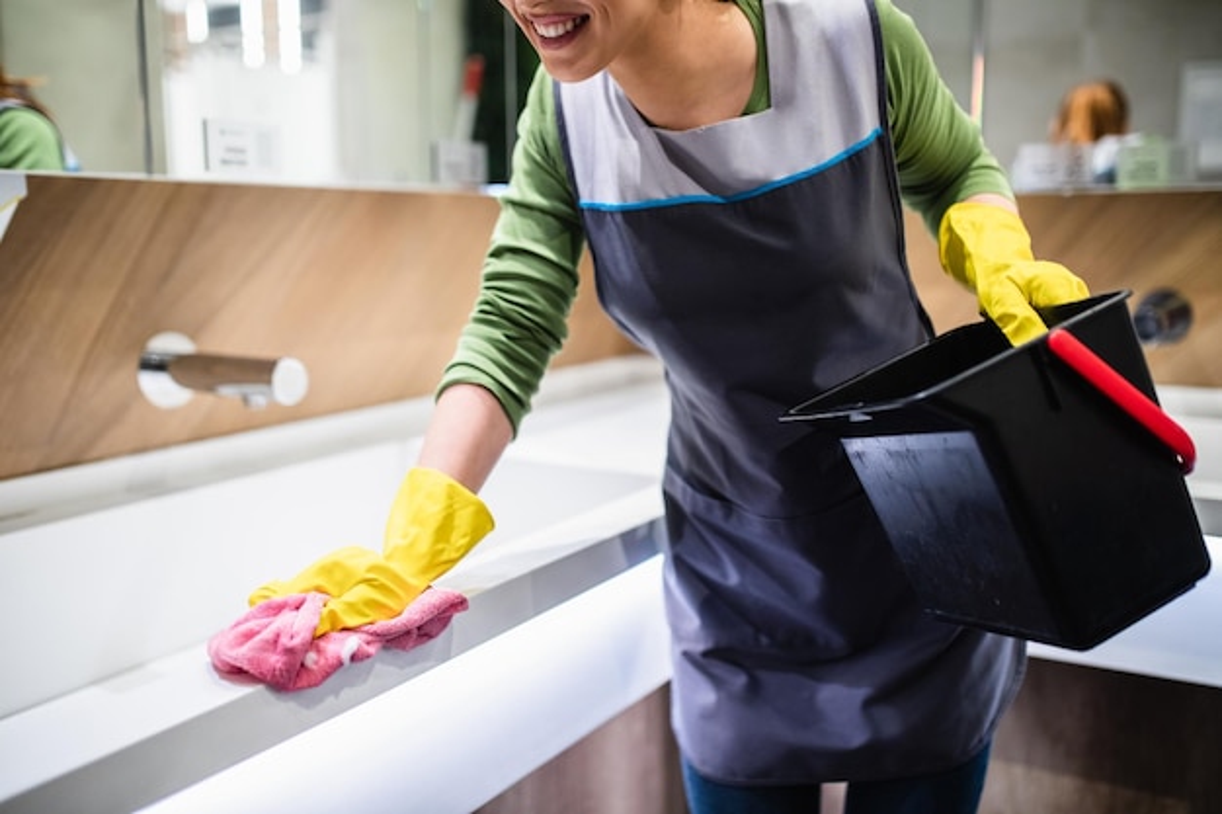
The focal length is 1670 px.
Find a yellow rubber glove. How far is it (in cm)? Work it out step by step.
Pixel: (403, 555)
Opposite edges: (250, 604), (479, 498)
Size in the image = sqrt((479 - 250)**2 + (604 - 498)**2) = 252 px
Physical size ~ 22.5 cm
Depth = focal length * physical size / size in the image = 1670 * 22.5 / 252 = 149.1 cm
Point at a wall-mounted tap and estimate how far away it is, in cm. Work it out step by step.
Pixel: (215, 375)
Opposite edges: (139, 367), (307, 385)
Size in the image = sqrt((307 - 139)**2 + (385 - 367)**2) = 169 px
Physical size ~ 19.5 cm
Depth = focal length * physical size / size in the image = 1670 * 19.5 / 169 = 192.7 cm
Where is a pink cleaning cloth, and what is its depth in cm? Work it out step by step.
Pixel: (313, 658)
Opposite edges: (209, 656), (465, 608)
Size in the image = sqrt((465 - 209)**2 + (656 - 608)**2) = 260 px
Physical size ~ 21.4 cm
Depth = focal length * physical size / size in the image = 1670 * 21.4 / 260 = 137.5 cm
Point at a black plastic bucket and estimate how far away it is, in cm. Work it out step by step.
Pixel: (1027, 477)
Opposite edges: (852, 379), (1203, 574)
Size in the image = sqrt((1203 - 852)**2 + (574 - 379)**2) = 402 px
Physical size ~ 33.0 cm
Depth = focal length * physical size / size in the image = 1670 * 33.0 / 402 = 137.1 cm
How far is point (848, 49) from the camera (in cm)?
154.0
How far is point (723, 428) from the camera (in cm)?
165.1
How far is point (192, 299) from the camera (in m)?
2.08
